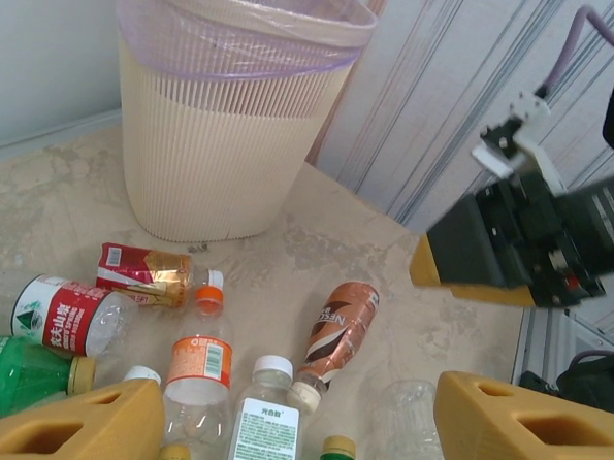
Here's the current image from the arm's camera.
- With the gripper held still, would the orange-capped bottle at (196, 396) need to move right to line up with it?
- Yes
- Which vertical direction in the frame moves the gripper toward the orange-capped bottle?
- Down
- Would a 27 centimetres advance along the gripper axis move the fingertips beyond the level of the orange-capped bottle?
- Yes
